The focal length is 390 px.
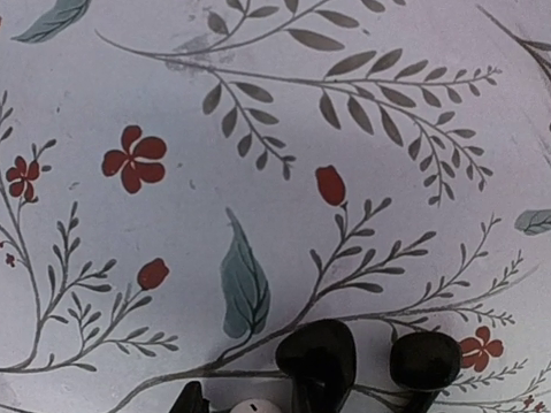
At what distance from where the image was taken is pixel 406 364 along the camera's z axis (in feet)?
0.285

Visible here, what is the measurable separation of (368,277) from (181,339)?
0.165 feet

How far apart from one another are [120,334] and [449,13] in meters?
0.121

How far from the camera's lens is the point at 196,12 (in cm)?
8.8

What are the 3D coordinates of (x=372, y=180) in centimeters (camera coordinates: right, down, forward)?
(2.3, -0.6, 9.1)

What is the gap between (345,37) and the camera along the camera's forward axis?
8.8cm

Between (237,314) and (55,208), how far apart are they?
0.184 feet

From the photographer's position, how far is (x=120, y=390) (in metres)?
0.099

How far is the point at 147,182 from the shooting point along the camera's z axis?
3.64 inches

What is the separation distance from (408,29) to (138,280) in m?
0.093

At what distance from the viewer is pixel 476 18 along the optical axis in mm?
86

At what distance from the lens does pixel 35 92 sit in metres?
0.091

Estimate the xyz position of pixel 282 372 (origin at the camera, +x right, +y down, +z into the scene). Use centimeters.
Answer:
(0.2, 4.3, 9.6)

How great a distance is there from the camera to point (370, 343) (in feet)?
0.310

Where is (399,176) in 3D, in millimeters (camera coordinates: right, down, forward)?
(30, -7, 90)

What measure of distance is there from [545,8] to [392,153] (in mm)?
66

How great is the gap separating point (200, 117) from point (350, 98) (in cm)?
3.6

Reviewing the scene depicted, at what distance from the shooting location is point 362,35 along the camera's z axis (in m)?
0.087
